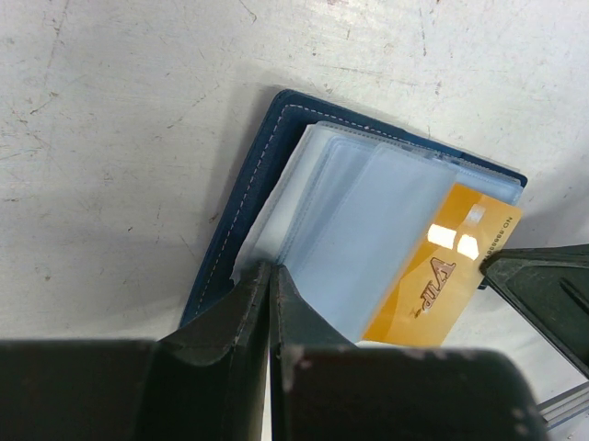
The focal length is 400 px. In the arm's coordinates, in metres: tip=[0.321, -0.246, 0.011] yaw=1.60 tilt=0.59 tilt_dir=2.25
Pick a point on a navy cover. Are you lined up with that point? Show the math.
Navy cover: at (240, 202)
Where the gripper would land: (263, 262)
Gap right in the image: about -0.009 m
Gap up in the image: about 0.029 m
Image right, in the arm's axes = (cos(yaw), sin(yaw)) = (cos(1.60), sin(1.60)) = (-0.029, 1.000)
Image up, in the arm's axes = (-sin(yaw), cos(yaw)) = (-1.000, -0.029)
Move = gap right * image right + gap up * image up = -0.009 * (-0.029, 1.000) + 0.029 * (-1.000, -0.029) = (-0.029, -0.010) m
Target = tip + move = (0.321, -0.246) + (-0.029, -0.010) = (0.292, -0.256) m
Distance to move = sqrt((-0.029)^2 + (-0.010)^2) = 0.031 m
Lined up (within 0.02 m)? 0.031 >= 0.02, so no
